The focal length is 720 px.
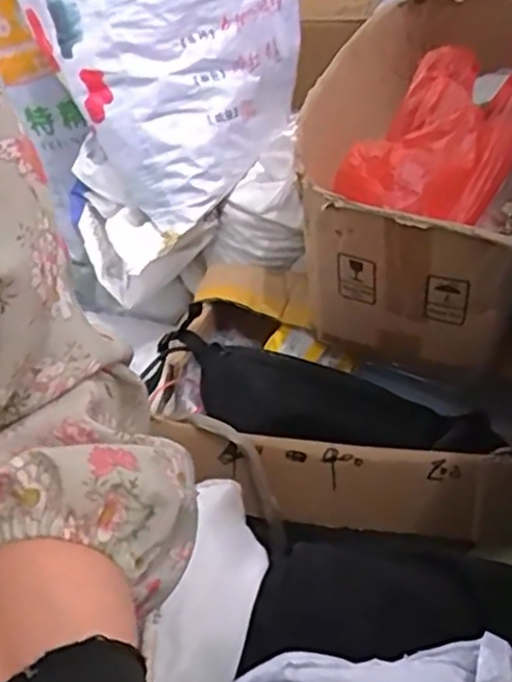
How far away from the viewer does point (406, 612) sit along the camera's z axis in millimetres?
365

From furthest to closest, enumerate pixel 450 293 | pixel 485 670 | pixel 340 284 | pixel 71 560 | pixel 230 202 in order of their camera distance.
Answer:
pixel 230 202 → pixel 340 284 → pixel 450 293 → pixel 485 670 → pixel 71 560

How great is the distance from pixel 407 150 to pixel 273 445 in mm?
326

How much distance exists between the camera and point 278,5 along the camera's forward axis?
1.035m

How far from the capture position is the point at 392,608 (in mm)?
369

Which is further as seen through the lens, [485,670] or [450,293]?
[450,293]

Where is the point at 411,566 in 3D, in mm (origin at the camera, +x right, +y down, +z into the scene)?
(90, 129, 415)

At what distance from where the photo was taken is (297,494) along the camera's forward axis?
72.5 cm

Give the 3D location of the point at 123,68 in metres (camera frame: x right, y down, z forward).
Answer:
(-0.168, -0.345, 0.896)

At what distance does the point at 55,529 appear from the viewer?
0.250 metres

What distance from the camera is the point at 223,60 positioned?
91.4 cm

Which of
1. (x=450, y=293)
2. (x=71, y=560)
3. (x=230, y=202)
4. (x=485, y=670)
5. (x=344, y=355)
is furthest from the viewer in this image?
(x=230, y=202)

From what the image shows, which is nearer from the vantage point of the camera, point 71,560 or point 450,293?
point 71,560

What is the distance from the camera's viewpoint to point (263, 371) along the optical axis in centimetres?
78.6

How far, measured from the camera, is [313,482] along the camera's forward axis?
28.40 inches

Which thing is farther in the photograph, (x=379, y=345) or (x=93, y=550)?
(x=379, y=345)

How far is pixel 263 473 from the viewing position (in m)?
0.727

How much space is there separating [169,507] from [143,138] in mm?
727

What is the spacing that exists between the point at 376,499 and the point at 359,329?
186mm

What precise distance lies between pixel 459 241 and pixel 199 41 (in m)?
0.479

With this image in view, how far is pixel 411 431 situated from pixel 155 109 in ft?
1.676

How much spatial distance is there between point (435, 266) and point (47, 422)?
1.515 ft

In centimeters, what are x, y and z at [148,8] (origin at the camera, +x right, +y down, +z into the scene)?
(-13.4, -41.5, 87.9)
